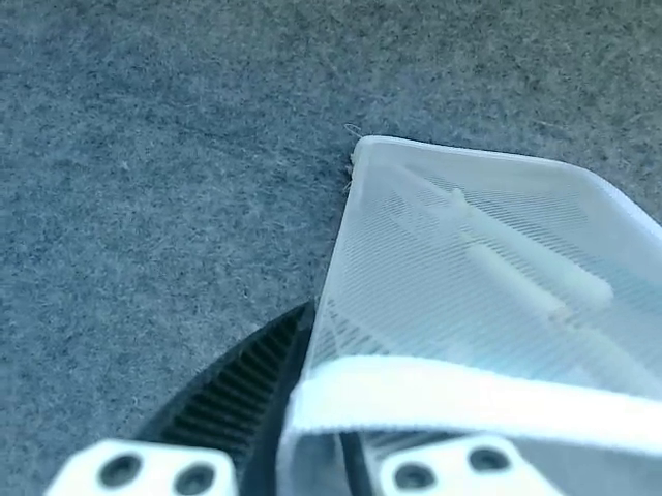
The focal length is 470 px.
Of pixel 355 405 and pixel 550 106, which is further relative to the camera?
pixel 550 106

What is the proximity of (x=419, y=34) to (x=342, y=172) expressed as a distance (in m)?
0.092

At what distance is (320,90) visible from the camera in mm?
271

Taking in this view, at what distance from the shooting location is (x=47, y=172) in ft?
0.889

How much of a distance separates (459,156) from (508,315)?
0.296ft

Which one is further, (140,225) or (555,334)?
(140,225)

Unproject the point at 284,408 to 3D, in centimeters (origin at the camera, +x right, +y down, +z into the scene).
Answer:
(-1.0, 3.5, 10.3)

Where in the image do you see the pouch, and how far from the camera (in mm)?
(465, 259), 247 mm

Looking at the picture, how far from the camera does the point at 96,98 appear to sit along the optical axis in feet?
0.898

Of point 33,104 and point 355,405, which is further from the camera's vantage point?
point 33,104

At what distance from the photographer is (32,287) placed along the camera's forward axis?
0.265 m

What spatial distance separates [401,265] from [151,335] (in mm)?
144

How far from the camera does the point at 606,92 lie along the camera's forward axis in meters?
0.268

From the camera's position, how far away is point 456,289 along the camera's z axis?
240 mm

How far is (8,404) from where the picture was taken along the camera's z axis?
25.9 cm

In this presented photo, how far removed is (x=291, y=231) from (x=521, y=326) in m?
0.130

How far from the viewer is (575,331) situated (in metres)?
0.229

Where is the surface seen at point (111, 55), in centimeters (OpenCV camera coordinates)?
(-13.0, -11.3, 27.6)
